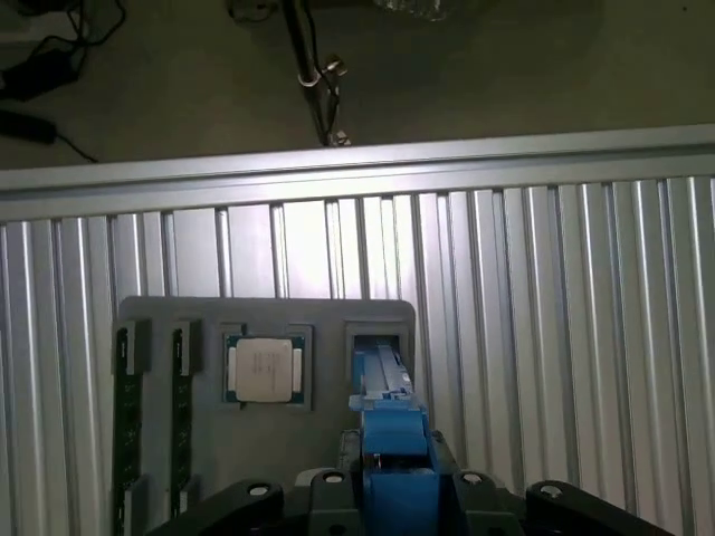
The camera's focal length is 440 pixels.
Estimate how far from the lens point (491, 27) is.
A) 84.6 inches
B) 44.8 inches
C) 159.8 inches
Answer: B)
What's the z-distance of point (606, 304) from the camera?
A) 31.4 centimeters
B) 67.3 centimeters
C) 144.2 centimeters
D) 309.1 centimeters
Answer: A)
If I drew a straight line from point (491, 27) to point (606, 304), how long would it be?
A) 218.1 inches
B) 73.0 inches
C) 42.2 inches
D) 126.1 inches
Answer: C)
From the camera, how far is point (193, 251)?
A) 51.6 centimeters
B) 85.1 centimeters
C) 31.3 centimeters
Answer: C)
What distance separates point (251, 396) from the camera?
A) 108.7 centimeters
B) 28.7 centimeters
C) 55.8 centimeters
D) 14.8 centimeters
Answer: B)
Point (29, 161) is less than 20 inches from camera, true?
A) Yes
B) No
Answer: B)
